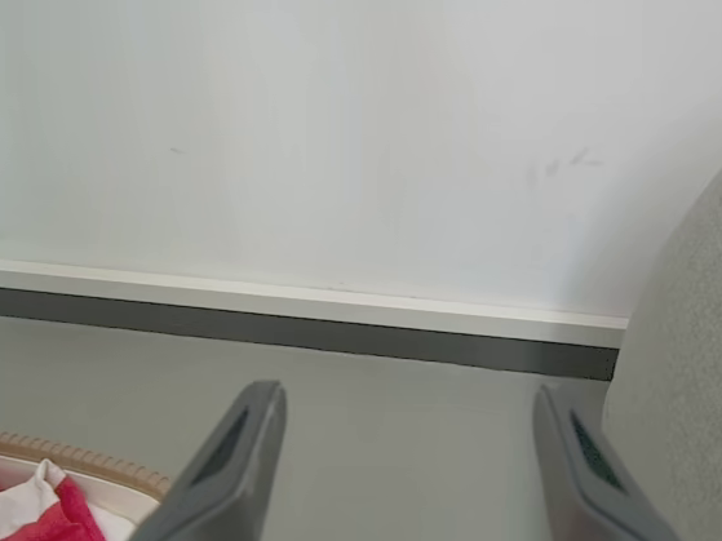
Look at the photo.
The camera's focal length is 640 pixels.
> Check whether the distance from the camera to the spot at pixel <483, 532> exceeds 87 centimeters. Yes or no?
No
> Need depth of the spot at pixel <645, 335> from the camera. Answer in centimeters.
I'd say 33 centimeters.
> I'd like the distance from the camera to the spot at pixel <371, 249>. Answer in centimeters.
The spot at pixel <371, 249> sits about 53 centimeters away.
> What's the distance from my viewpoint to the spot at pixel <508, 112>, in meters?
It's about 0.44 meters away.
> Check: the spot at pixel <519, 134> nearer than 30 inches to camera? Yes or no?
Yes
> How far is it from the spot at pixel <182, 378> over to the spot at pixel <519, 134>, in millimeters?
My estimate is 364 millimeters.
